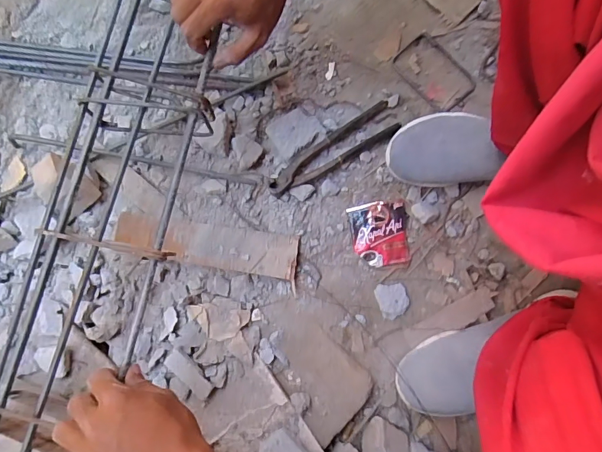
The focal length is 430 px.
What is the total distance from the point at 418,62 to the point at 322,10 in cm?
17.0

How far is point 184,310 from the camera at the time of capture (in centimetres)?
59.8

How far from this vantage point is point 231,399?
0.574m

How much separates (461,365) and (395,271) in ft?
0.516

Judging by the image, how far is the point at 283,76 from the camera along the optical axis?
25.43 inches

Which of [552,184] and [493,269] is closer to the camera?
[552,184]

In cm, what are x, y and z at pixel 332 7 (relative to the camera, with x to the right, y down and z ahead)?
(5.0, -34.0, 66.5)

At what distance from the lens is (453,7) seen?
652mm

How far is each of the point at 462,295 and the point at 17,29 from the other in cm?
76.7

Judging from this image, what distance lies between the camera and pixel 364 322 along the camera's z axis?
2.014 ft

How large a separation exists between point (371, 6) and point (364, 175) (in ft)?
0.861

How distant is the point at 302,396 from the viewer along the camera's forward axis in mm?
570

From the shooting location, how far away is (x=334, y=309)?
620 millimetres

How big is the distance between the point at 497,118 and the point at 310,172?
26.0 centimetres

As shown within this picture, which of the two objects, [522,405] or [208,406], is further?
[208,406]

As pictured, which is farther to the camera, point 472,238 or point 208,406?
point 472,238

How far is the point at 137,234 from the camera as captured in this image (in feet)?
1.913

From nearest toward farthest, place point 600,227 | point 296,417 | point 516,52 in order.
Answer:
point 600,227 < point 516,52 < point 296,417

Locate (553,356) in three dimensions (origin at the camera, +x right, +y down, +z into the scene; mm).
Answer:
(164, 85, 276)

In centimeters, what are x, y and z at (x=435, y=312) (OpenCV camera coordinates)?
(20.0, 12.9, 63.5)

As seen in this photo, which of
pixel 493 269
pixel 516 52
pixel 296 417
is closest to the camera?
pixel 516 52

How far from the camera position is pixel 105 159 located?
2.018ft

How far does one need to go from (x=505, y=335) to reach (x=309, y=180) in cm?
32.7
